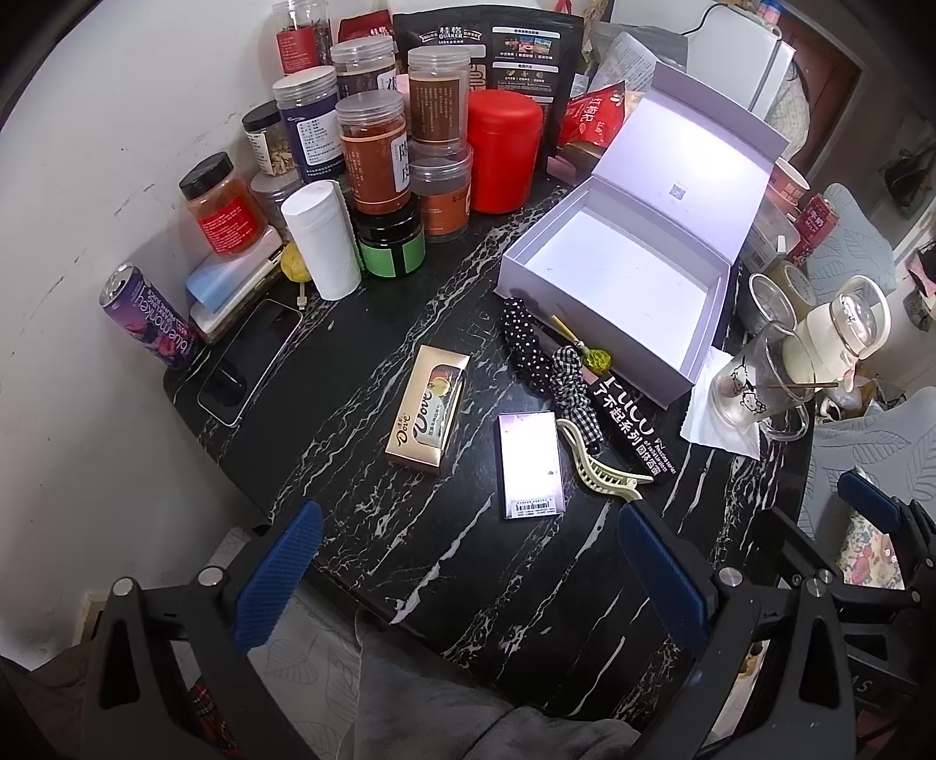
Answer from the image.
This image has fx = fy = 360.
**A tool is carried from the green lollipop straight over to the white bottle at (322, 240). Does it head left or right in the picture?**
Left.

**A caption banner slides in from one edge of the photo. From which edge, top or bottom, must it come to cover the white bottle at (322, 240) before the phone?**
Top.

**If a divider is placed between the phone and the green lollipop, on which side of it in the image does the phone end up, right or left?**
Left.

